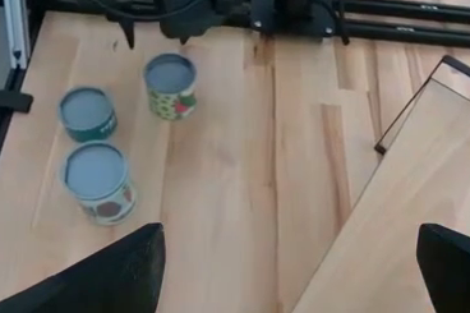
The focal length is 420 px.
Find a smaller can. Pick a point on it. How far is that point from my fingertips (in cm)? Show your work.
Where the fingertips would meet: at (299, 238), depth ≈ 10.9 cm
Smaller can: at (96, 166), depth ≈ 42.0 cm
Ahead = object depth − fingertip depth = 42.0 − 10.9 = 31.1 cm
Right of the fingertips ≈ -17.5 cm
Down from the fingertips ≈ -2.0 cm
Total distance = √(ahead² + right² + down²) = √(31.1² + (-17.5)² + (-2.0)²) = 35.7 cm
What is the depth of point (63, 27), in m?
0.590
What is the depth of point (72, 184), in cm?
40.8
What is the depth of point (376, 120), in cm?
58.1
